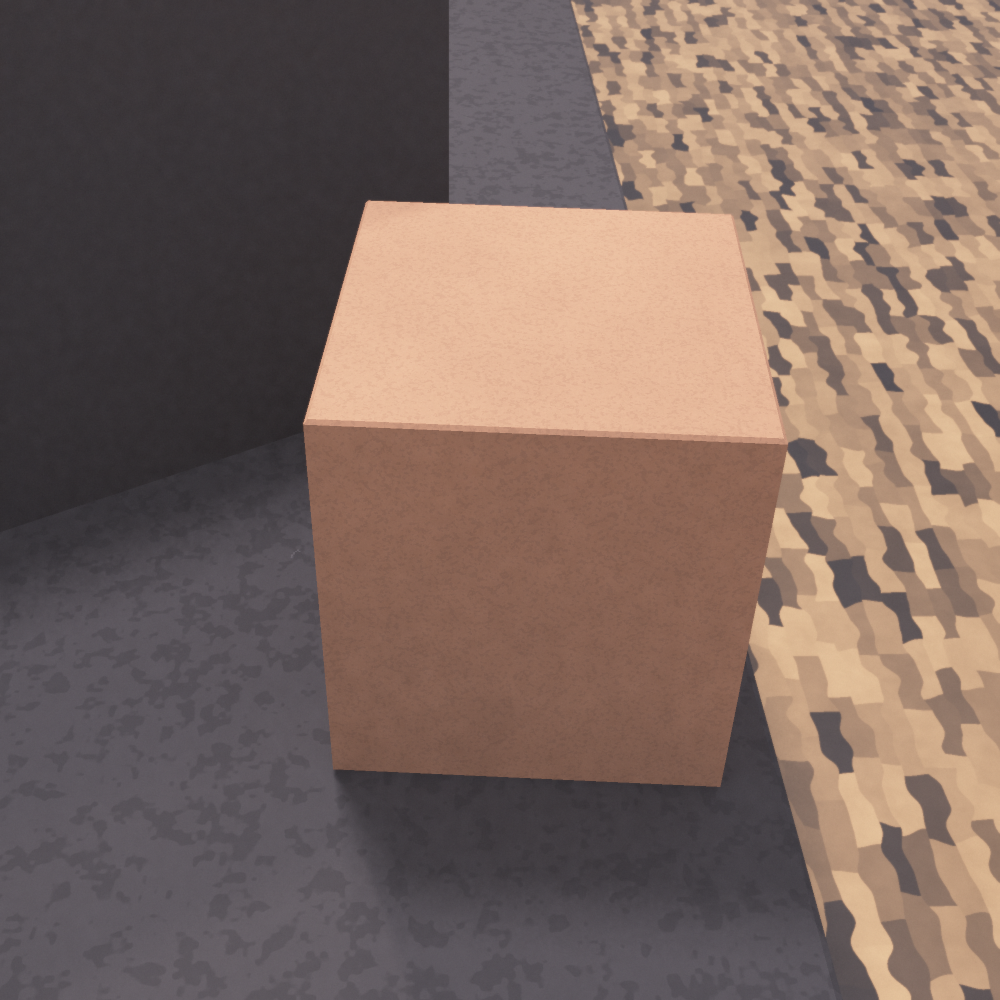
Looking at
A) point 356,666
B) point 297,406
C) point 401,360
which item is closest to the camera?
point 401,360

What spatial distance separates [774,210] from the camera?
2707 mm

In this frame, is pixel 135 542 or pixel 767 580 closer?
pixel 135 542

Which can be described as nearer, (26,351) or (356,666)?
(356,666)

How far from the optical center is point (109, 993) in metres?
0.254

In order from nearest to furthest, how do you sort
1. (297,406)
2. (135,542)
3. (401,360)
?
(401,360), (135,542), (297,406)

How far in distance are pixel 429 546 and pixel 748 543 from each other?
0.208 ft

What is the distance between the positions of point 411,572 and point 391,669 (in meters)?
0.029

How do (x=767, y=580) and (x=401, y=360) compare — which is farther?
(x=767, y=580)

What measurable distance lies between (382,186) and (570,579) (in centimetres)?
16.6

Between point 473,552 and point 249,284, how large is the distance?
0.489ft

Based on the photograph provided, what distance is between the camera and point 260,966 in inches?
10.22

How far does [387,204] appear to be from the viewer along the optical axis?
0.313 meters

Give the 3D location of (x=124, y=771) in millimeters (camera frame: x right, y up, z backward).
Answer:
(-88, -63, -298)

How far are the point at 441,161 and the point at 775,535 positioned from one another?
153.0 centimetres

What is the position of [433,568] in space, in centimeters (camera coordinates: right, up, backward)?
(-1.4, -1.4, -26.0)

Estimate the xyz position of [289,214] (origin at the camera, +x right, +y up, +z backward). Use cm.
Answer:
(-6.0, 8.1, -36.3)

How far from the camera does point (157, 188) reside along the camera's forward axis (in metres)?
0.337

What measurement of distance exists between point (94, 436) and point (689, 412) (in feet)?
0.641

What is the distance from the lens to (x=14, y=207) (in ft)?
1.045

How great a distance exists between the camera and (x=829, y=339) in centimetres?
228.9

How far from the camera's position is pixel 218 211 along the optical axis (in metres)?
0.350

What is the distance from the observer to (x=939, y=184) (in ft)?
9.290
